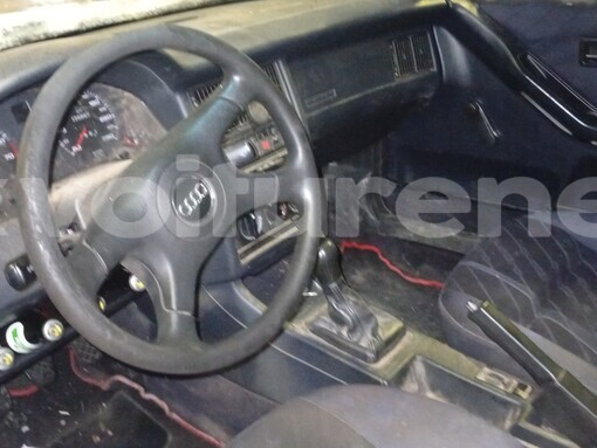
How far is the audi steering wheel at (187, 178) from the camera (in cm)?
81.8
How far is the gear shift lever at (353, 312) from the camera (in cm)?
123.4
